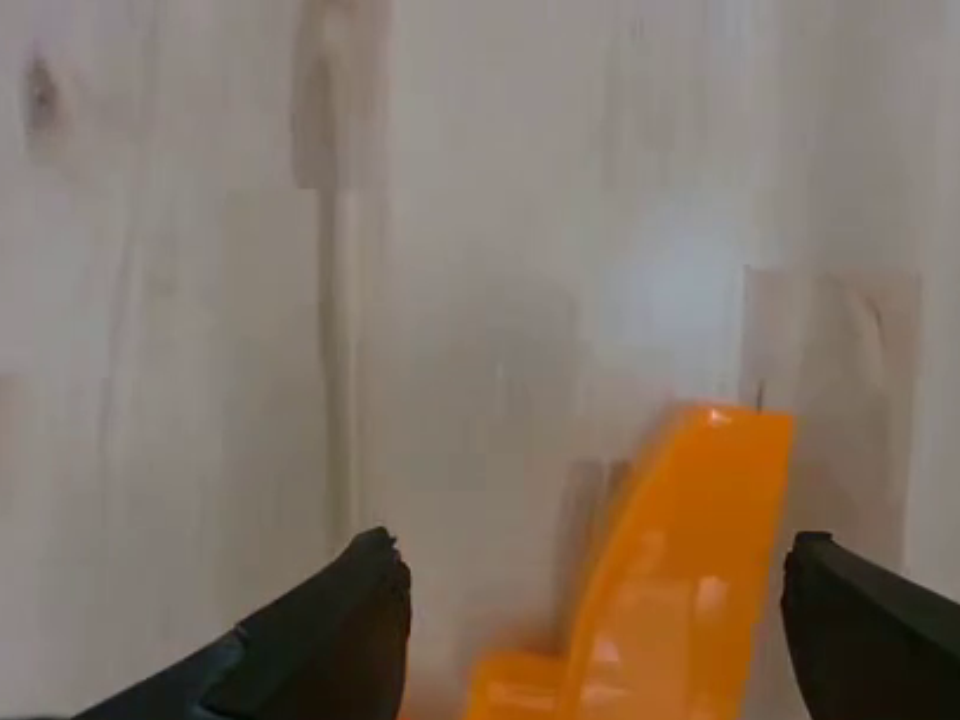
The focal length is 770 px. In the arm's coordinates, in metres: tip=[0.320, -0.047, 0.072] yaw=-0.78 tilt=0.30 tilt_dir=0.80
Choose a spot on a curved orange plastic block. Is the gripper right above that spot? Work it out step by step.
Curved orange plastic block: at (663, 619)
Spot straight below the gripper: (573, 493)
Gap right in the image ≈ 0.017 m
Gap up in the image ≈ -0.023 m
Image right, in the arm's axes = (cos(yaw), sin(yaw)) = (cos(-0.78), sin(-0.78)) = (0.711, -0.703)
Image up, in the arm's axes = (-sin(yaw), cos(yaw)) = (0.703, 0.711)
Move = gap right × image right + gap up × image up = 0.017 × (0.711, -0.703) + (-0.023) × (0.703, 0.711) = (-0.004, -0.028) m
Target = tip + move = (0.320, -0.047) + (-0.004, -0.028) = (0.316, -0.075) m
Length of the move = √((-0.004)² + (-0.028)²) = 0.028 m
Lined up (within 0.02 m)? 0.028 ≥ 0.02, so no
